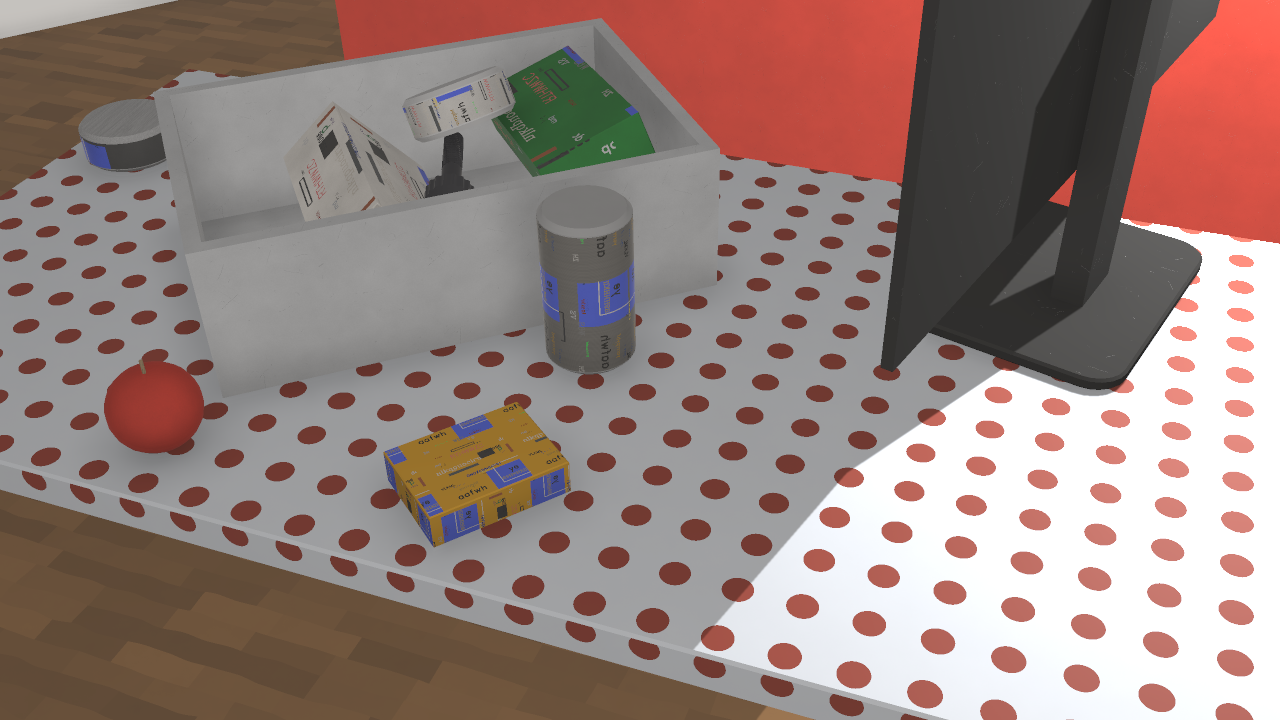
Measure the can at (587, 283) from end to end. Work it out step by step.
True size ≈ 13.3 cm
Edge pixels: (583, 185), (591, 373)
Size in pixels = √((591 - 583)² + (373 - 185)²) = 188 px
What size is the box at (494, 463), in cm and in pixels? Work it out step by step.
True size ≈ 10.0 cm
Edge pixels: (403, 501), (550, 441)
Size in pixels = √((550 - 403)² + (501 - 441)²) = 159 px
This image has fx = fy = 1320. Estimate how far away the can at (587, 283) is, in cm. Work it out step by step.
Distance = focal length · true size / size in pixels = 1320 · 13.3 / 188 = 93.4 cm
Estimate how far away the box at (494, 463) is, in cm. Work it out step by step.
Distance = focal length · true size / size in pixels = 1320 · 10.0 / 159 = 83.0 cm
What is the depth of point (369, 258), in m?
0.912
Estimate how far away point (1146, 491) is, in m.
0.842
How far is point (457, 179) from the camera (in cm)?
98.8
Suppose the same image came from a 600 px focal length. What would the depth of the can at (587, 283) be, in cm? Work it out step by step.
Distance = focal length · true size / size in pixels = 600 · 13.3 / 188 = 42.4 cm
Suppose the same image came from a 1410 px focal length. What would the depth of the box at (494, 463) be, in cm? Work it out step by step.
Distance = focal length · true size / size in pixels = 1410 · 10.0 / 159 = 88.7 cm
